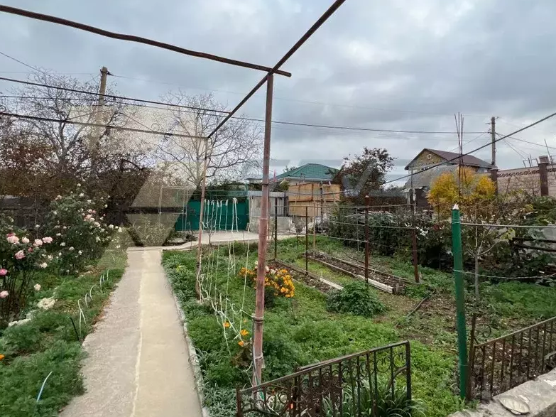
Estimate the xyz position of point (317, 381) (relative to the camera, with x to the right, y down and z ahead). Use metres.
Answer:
(0.26, 1.16, 2.21)

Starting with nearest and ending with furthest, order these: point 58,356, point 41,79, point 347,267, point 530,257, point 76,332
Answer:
point 58,356 < point 76,332 < point 530,257 < point 347,267 < point 41,79

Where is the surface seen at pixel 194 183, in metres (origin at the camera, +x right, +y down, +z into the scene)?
(-3.77, -1.16, 14.04)

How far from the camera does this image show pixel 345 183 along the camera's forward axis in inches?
708

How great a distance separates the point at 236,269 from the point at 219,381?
4.16 m

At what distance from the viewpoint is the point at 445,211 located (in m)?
7.75

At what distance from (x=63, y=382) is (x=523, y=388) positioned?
352 centimetres

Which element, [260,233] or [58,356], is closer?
[260,233]

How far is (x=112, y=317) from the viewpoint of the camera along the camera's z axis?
440 centimetres

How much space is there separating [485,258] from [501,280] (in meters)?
0.52

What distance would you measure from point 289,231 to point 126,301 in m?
8.83

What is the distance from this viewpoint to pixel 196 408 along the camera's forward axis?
2.50 m

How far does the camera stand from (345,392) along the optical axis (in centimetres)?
221

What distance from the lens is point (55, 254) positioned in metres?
6.35

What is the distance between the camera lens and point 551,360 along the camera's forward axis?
2905 mm

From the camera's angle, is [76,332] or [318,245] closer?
[76,332]

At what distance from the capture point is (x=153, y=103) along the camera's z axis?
10.6 feet

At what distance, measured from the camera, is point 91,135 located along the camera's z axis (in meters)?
10.8

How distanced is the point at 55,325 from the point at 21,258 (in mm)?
907

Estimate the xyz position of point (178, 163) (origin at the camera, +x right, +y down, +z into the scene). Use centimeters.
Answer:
(-445, -208, 1392)

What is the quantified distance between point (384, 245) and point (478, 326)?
192 inches

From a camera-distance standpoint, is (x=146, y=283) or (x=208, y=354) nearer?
(x=208, y=354)

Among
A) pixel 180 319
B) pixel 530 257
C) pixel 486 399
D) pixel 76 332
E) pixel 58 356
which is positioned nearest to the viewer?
pixel 486 399
